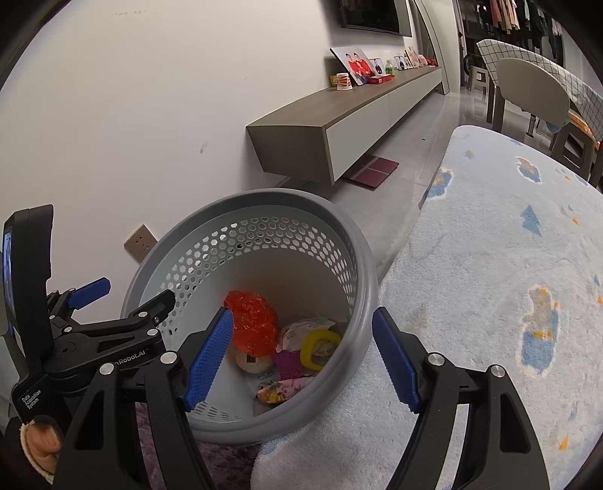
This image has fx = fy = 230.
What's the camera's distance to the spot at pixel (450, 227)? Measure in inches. 7.8 in or so.
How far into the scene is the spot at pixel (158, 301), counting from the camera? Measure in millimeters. I'd estimate 151 mm.
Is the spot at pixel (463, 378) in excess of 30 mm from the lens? Yes.
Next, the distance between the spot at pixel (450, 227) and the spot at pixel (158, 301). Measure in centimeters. Straight line: 27.0 cm.
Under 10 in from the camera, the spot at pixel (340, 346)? Yes.
